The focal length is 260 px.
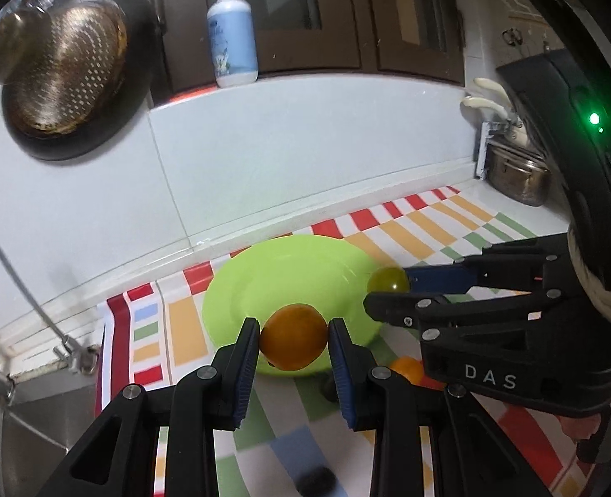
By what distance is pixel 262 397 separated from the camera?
0.208m

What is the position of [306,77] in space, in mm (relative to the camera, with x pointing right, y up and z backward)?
(5, 241, -303)

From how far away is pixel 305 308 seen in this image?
11.5 centimetres

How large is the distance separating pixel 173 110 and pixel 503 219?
23.20 inches

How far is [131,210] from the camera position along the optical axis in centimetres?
27.8

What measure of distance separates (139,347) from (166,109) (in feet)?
0.972

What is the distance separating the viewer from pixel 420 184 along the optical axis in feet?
1.612

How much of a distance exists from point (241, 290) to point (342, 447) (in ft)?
0.720

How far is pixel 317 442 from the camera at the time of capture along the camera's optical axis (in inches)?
6.63

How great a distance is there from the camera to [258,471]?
148 mm

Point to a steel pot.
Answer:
(517,177)

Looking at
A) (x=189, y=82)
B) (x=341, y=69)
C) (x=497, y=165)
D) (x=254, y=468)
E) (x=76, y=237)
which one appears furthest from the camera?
(x=497, y=165)

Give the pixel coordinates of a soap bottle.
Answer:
[232,31]

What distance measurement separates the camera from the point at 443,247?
0.362 m

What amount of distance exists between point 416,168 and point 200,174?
1.375 feet

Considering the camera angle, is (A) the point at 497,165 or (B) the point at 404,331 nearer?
(B) the point at 404,331

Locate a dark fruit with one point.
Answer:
(317, 482)

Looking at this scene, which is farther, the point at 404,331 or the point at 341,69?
the point at 341,69

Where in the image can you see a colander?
(59, 73)

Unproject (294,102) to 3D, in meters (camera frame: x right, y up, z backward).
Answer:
(-0.013, 0.202, -0.313)

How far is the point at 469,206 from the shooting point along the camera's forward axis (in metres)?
0.456
